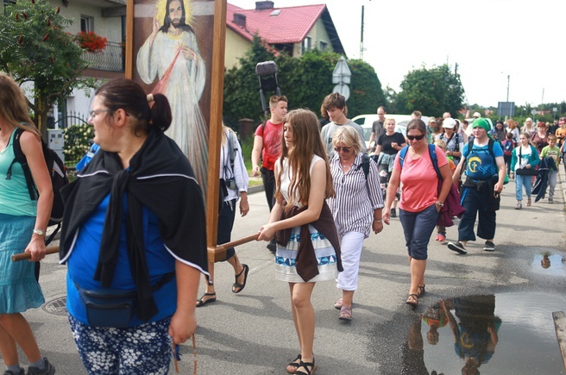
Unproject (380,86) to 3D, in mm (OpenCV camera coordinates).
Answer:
(5010, -5164, 31480)

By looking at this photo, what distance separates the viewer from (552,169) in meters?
13.7

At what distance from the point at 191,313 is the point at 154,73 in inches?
89.9

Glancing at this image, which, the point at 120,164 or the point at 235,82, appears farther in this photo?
the point at 235,82

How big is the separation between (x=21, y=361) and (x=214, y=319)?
5.17 feet

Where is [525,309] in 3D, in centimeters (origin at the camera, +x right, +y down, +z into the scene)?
(230, 117, 588)

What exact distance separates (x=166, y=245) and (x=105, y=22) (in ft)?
84.9

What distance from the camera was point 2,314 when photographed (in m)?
3.64

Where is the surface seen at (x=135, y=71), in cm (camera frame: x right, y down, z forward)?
(-103, -81, 430)

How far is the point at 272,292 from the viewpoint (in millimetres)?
6184

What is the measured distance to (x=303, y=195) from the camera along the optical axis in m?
4.04

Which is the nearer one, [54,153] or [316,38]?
[54,153]

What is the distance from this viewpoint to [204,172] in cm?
420

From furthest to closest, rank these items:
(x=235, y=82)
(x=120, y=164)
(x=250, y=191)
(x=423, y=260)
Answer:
(x=235, y=82) > (x=250, y=191) > (x=423, y=260) > (x=120, y=164)

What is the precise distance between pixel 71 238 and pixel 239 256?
5416 mm

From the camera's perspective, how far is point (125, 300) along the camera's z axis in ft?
7.83

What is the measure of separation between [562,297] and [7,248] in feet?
17.4

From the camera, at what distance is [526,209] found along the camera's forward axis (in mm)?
12897

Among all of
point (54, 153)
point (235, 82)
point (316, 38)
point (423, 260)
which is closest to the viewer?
point (54, 153)

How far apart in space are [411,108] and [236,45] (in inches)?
472

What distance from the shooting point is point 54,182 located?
3.75 m

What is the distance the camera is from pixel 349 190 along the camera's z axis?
213 inches

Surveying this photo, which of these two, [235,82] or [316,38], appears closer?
[235,82]
